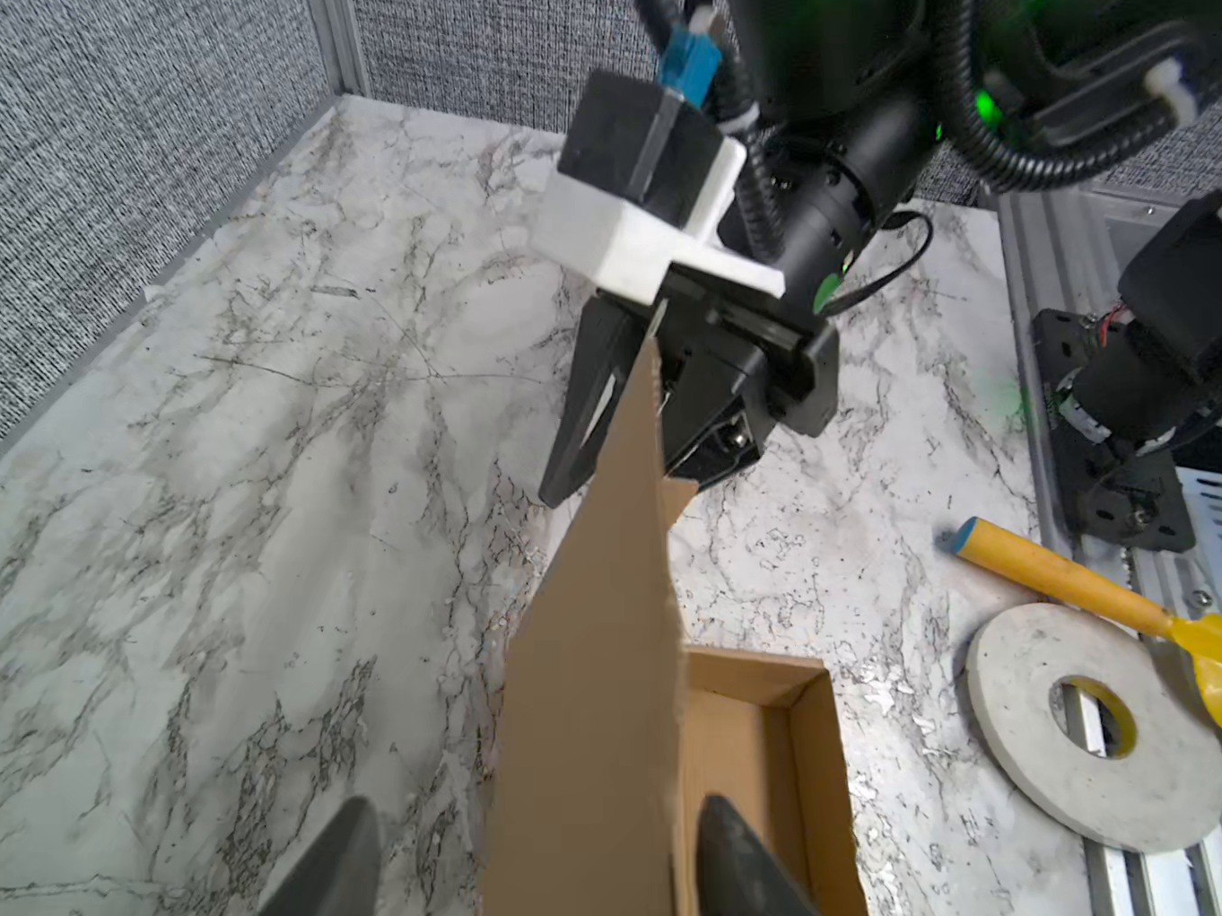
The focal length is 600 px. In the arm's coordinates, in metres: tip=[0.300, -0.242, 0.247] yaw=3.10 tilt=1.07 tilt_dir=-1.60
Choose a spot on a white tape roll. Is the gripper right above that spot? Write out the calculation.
White tape roll: pixel (1141, 799)
Spot straight below the gripper: (534, 905)
Gap right in the image ≈ 0.308 m
Gap up in the image ≈ 0.038 m
Image right, in the arm's axes = (cos(yaw), sin(yaw)) = (cos(3.10), sin(3.10)) = (-0.999, 0.042)
Image up, in the arm's axes = (-sin(yaw), cos(yaw)) = (-0.042, -0.999)
Move = gap right · image right + gap up · image up = 0.308 · (-0.999, 0.042) + 0.038 · (-0.042, -0.999) = (-0.309, -0.025) m
New position = tip + move = (0.300, -0.242) + (-0.309, -0.025) = (-0.009, -0.267) m
Length of the move = √((-0.309)² + (-0.025)²) = 0.310 m
Lined up (within 0.02 m)? 0.310 ≥ 0.02, so no
